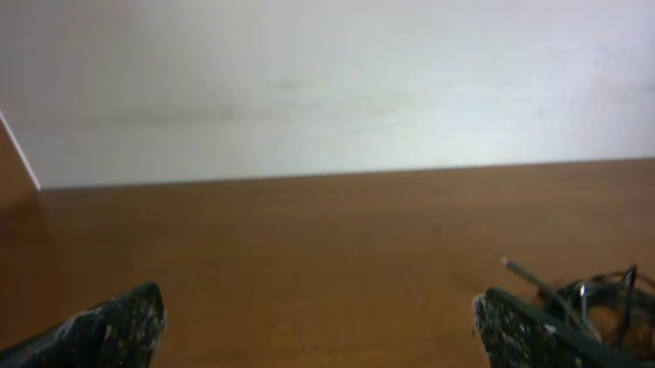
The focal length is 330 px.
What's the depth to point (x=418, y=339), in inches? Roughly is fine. Point (x=418, y=339) sits about 12in away.
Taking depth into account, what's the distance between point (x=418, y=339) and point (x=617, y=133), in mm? The distance is about 615mm.
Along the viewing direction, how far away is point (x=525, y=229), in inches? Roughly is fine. Somewhere near 17in.
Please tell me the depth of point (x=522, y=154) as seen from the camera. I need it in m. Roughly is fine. Close to 0.64m.
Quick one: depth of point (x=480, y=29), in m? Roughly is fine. It's roughly 0.54m from the lens.
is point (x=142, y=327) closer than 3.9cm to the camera no
